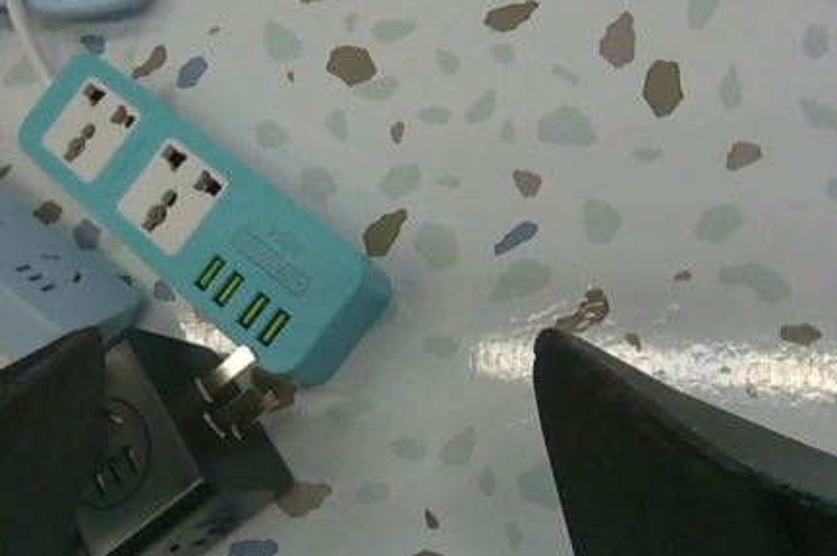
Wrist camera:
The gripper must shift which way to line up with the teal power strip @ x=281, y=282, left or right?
Left.
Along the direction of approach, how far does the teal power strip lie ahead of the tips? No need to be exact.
0.07 metres.
